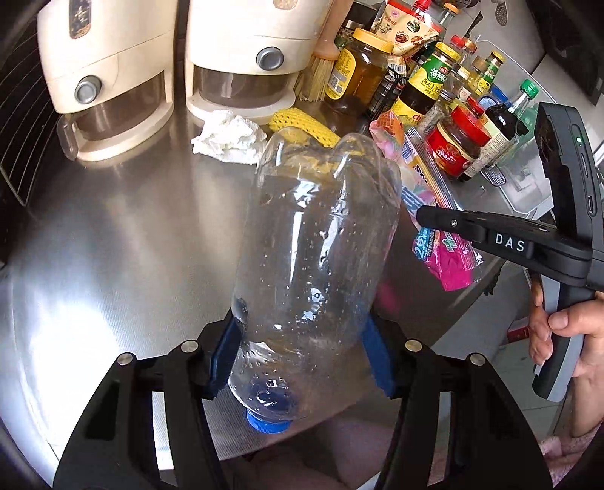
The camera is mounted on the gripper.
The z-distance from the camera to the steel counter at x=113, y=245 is 5.8 inches.
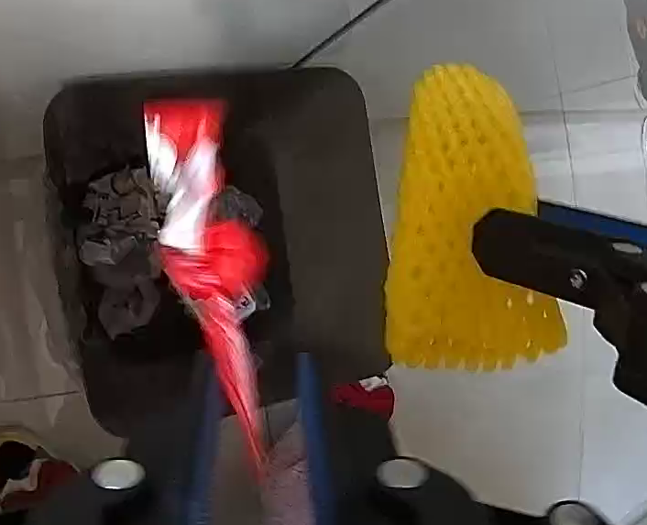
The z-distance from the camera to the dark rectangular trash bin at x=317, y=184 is 16.0 inches.
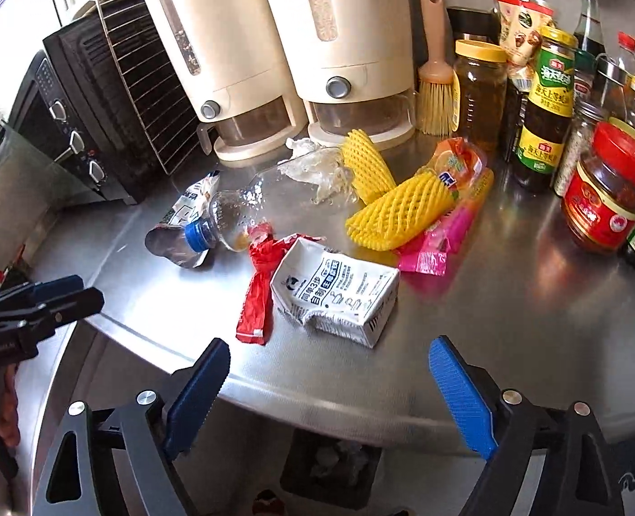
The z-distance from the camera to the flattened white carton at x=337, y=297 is 7.4 inches.
